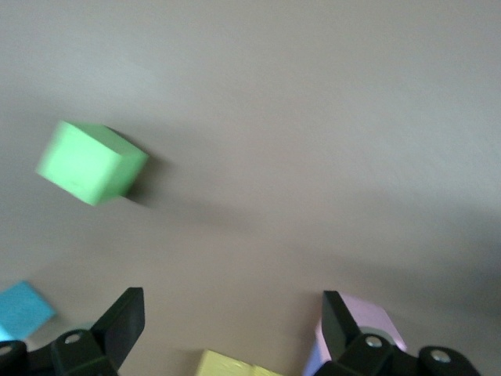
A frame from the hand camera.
Suppose the green block at column 90, row 162 is moved to where the yellow block at column 235, row 364 now sits. Which way does it go in the image, right or left?
=> right
Slicing the image top to bottom at a point between the yellow block at column 235, row 364 and the green block at column 90, row 162, would the yellow block at column 235, row 364 be in the left or right half?
=> right
